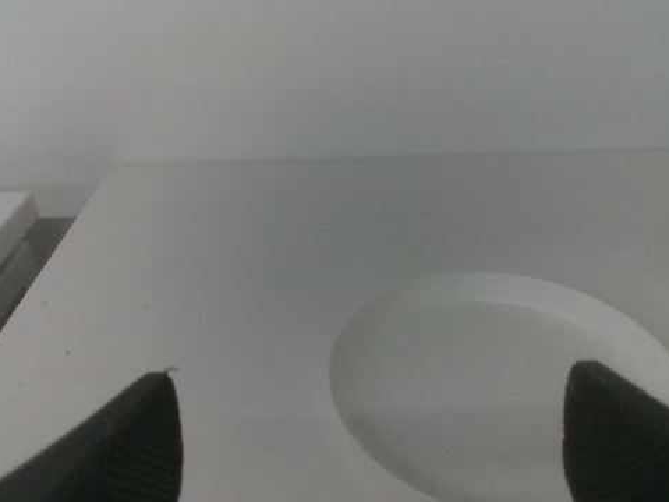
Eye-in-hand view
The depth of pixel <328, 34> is five hundred seventy-eight millimetres.
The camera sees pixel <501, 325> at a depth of four hundred one millimetres.
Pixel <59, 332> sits four hundred fifteen millimetres from the camera.
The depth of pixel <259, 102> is six hundred twelve millimetres.
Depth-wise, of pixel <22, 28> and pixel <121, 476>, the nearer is pixel <121, 476>.
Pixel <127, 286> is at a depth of four hundred fifty-eight millimetres.
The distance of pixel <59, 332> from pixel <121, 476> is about three hundred fifty-four millimetres.
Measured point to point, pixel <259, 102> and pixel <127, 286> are two hundred forty-one millimetres apart.
